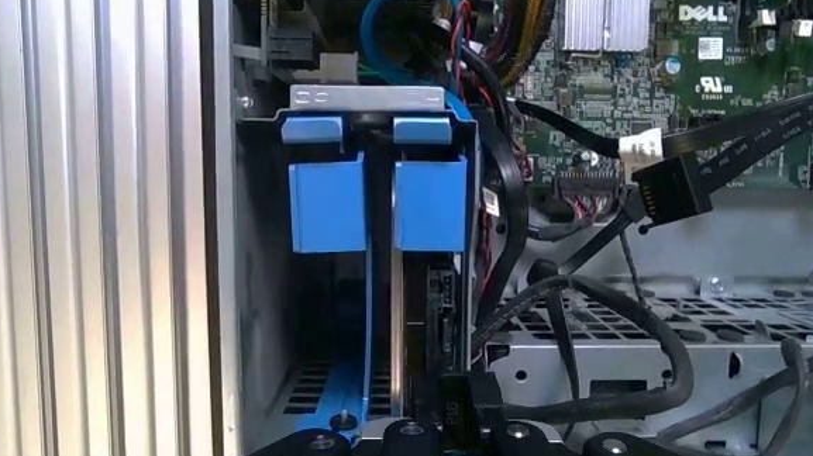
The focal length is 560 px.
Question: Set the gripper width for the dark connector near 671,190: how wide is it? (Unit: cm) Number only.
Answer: 1.3

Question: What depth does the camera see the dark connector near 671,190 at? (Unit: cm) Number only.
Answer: 12.4

